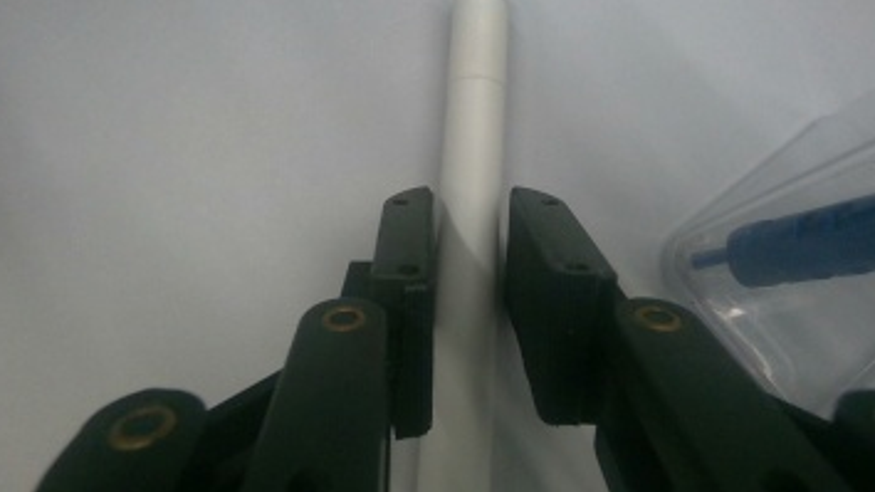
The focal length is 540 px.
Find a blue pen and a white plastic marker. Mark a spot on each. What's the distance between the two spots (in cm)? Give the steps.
Blue pen: pixel (868, 233), depth ≈ 8.2 cm
White plastic marker: pixel (458, 441), depth ≈ 8.2 cm
Offset in the image plane ≈ 7.0 cm
Depth offset = 8.2 - 8.2 = 0.0 cm
Total distance = √(offset in the image plane² + depth offset²) = √(7.0² + 0.0²) = 7.0 cm
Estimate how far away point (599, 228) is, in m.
0.12
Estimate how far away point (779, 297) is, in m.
0.11
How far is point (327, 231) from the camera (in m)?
0.12
